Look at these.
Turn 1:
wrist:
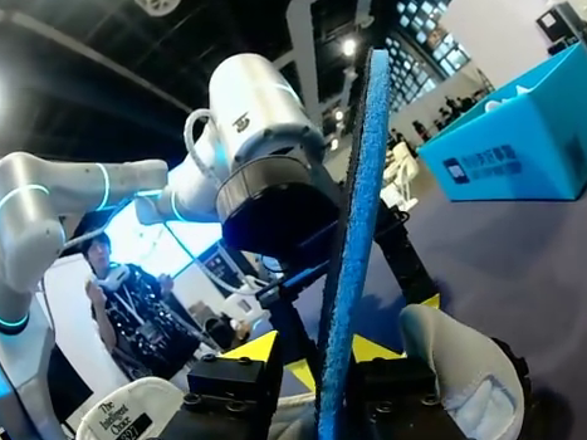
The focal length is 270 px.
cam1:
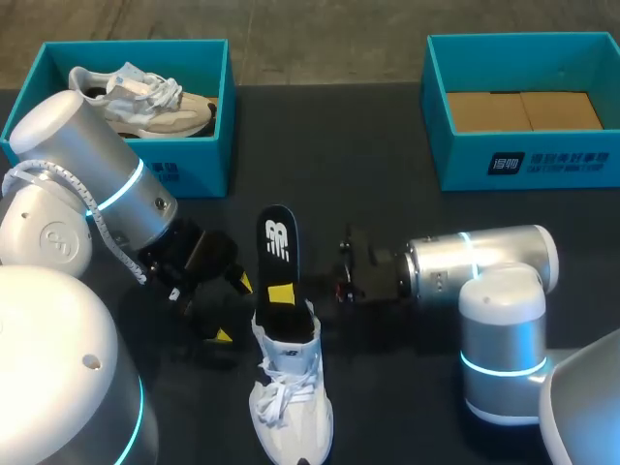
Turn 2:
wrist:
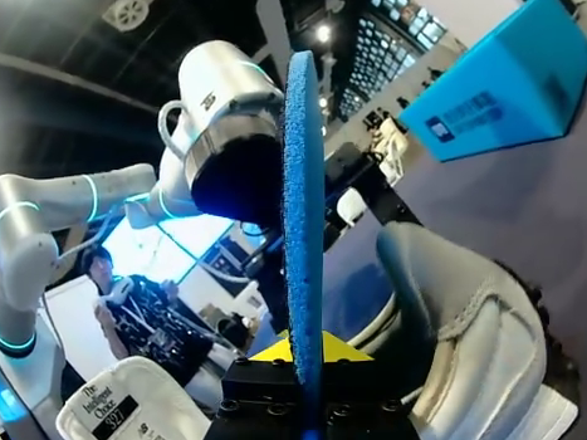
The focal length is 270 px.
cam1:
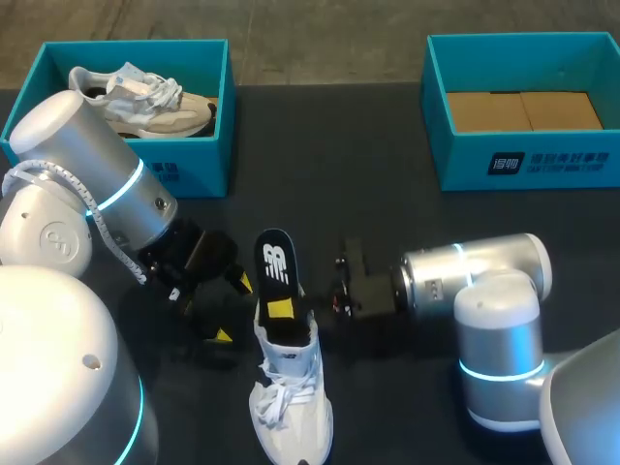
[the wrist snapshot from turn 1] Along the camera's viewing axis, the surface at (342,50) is 603.7 centimetres out.
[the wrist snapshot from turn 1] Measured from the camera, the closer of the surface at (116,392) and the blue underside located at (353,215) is the blue underside located at (353,215).
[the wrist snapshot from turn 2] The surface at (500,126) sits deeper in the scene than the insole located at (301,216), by 20.1 centimetres.
